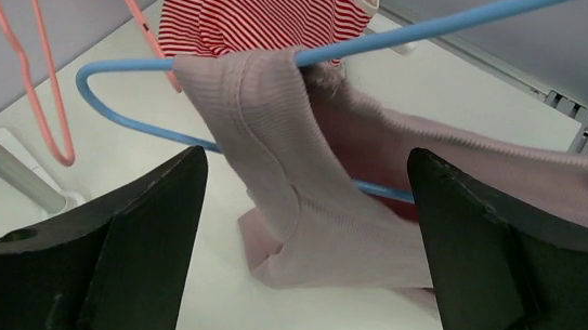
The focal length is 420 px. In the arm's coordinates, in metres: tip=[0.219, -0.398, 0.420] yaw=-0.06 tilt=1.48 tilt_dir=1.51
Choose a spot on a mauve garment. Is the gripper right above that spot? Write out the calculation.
Mauve garment: pixel (297, 132)
Spot straight below the gripper: (311, 161)
Error right in the picture ≈ -0.005 m
Error up in the picture ≈ 0.003 m
Picture right, in the arm's axes = (cos(yaw), sin(yaw)) = (cos(-0.06), sin(-0.06)) = (0.998, -0.060)
Picture up, in the arm's axes = (-sin(yaw), cos(yaw)) = (0.060, 0.998)
Move = error right * picture right + error up * picture up = -0.005 * (0.998, -0.060) + 0.003 * (0.060, 0.998) = (-0.005, 0.003) m
New position = tip + move = (0.219, -0.398) + (-0.005, 0.003) = (0.214, -0.395) m
Length of the move = sqrt((-0.005)^2 + 0.003^2) = 0.006 m
Lined up (within 0.02 m)? 0.006 < 0.02, so yes
